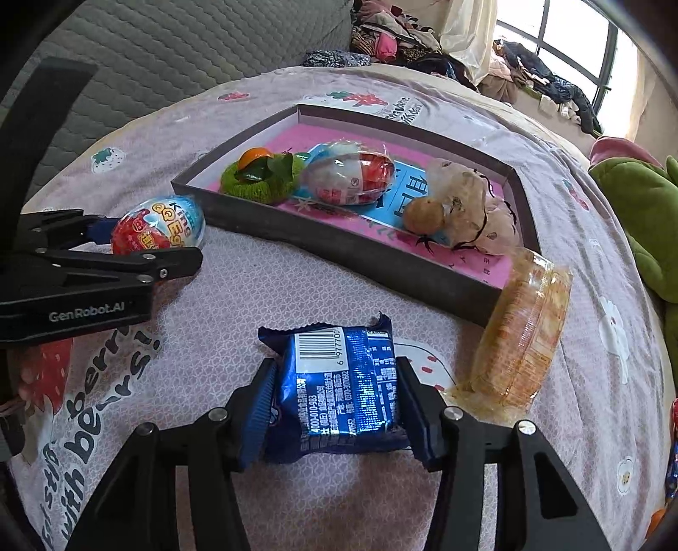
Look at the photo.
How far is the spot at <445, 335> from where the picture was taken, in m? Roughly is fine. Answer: 0.14
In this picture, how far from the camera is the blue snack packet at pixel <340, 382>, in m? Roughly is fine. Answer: 0.10
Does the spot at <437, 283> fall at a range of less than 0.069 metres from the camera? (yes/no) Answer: No
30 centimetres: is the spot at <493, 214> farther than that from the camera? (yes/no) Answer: No
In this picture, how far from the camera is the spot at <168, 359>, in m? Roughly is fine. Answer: 0.12
